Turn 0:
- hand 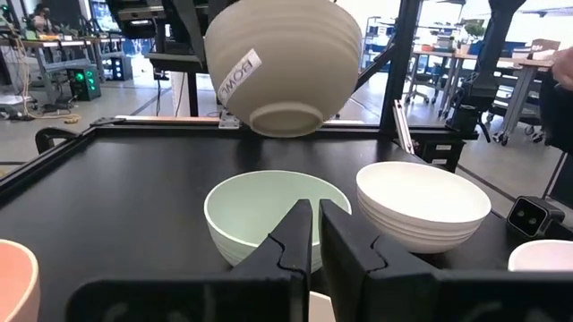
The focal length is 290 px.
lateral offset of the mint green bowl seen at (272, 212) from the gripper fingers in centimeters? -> Something like 3.1 centimeters left.
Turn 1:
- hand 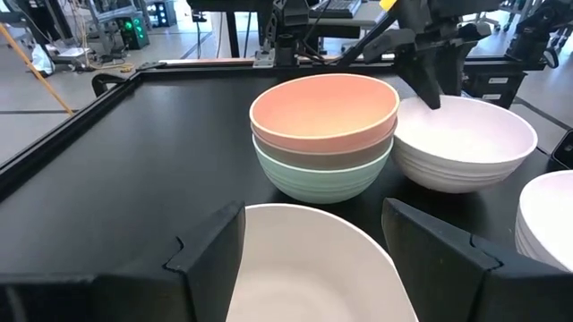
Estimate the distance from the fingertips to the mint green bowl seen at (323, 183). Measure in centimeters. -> The gap is 17.3 centimeters.
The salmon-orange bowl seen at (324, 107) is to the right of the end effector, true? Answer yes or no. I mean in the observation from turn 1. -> Yes
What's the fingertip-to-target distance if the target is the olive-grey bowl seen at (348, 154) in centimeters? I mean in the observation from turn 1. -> Around 16.2 centimeters, I'd say.
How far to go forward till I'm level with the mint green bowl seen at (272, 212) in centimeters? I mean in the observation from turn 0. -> I'd say 22.4 centimeters.
